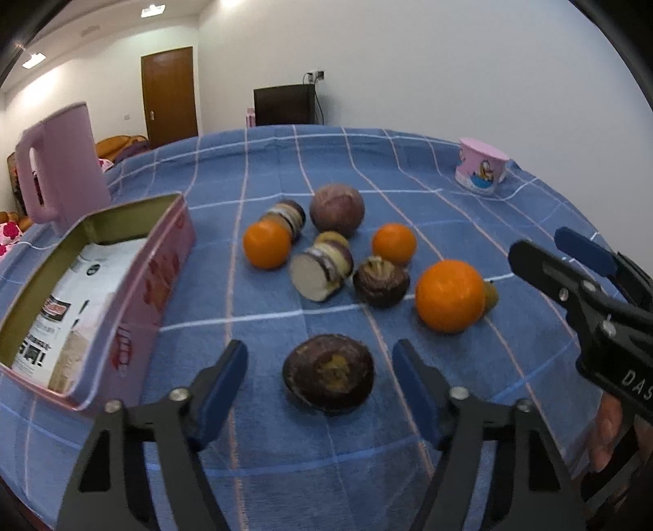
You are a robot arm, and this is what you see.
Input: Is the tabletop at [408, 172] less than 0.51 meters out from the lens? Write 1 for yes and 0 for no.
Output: 1
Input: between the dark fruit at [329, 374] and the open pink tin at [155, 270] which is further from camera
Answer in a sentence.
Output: Between the dark fruit at [329, 374] and the open pink tin at [155, 270], the object deeper in the scene is the open pink tin.
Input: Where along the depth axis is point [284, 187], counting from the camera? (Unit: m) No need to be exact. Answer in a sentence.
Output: The z-distance from the camera to point [284, 187] is 0.32 meters.
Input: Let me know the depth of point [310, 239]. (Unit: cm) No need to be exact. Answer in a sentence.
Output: The depth of point [310, 239] is 22 centimeters.
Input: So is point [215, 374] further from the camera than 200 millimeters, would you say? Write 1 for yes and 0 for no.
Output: 0
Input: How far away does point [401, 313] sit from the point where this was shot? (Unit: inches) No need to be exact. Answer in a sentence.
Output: From the viewpoint of this photo, point [401, 313] is 6 inches away.
